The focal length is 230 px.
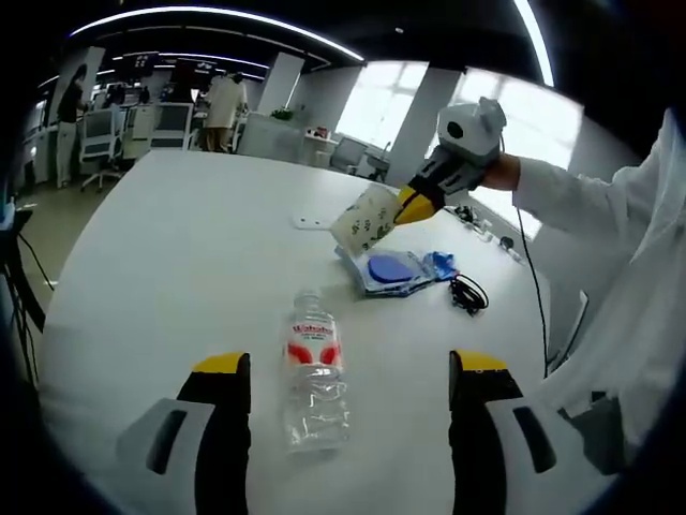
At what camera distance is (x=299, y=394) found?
0.478 ft

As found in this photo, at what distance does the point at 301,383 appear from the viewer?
5.90 inches

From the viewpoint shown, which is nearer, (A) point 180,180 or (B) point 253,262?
(B) point 253,262

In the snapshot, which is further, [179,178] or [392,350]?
[179,178]

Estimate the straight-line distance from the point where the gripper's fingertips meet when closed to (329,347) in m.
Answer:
0.07

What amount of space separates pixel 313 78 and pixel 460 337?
6.85m

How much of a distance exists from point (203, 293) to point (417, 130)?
3327 mm

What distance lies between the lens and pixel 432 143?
2.63 meters

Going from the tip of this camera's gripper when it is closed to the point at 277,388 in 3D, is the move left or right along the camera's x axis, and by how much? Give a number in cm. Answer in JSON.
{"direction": "left", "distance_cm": 6.6}

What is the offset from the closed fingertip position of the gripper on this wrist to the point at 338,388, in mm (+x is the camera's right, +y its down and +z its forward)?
(-7, 55, 32)

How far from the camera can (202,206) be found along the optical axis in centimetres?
38.1

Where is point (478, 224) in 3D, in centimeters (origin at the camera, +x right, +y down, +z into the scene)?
(103.5, -24.7, 160.1)

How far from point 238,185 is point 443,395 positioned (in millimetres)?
635

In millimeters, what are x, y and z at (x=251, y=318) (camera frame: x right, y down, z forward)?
(-114, 72, 236)

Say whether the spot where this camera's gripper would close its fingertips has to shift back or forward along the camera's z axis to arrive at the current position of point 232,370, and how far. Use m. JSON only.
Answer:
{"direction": "back", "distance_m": 0.044}

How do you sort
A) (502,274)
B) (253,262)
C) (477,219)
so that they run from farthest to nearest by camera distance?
(477,219) > (502,274) > (253,262)

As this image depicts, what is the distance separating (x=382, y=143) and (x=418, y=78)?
133.1 cm

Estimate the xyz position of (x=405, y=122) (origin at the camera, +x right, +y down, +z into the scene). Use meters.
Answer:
(0.832, -1.984, 2.899)

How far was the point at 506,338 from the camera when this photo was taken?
395mm

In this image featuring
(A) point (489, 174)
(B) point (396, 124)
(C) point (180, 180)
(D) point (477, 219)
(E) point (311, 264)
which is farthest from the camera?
(B) point (396, 124)

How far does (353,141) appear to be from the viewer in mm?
2967

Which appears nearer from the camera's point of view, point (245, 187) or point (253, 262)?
point (253, 262)

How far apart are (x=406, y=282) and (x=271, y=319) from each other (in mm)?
261

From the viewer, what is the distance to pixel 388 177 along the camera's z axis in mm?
3231

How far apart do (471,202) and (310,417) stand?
8.993 ft

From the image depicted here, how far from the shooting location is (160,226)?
0.28 metres

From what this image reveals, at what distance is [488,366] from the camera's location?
0.08 meters
